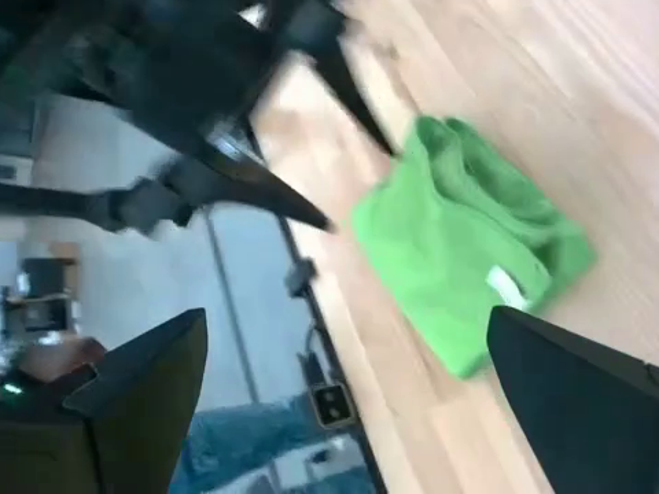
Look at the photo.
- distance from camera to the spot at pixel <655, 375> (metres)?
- 0.073 metres
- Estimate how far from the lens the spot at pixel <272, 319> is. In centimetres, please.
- 212.6 centimetres
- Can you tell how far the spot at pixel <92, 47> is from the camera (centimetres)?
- 18.1 centimetres
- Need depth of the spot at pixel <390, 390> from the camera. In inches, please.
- 17.3 inches
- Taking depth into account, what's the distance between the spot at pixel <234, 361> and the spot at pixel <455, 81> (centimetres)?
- 226.5 centimetres
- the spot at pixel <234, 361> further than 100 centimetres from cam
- yes
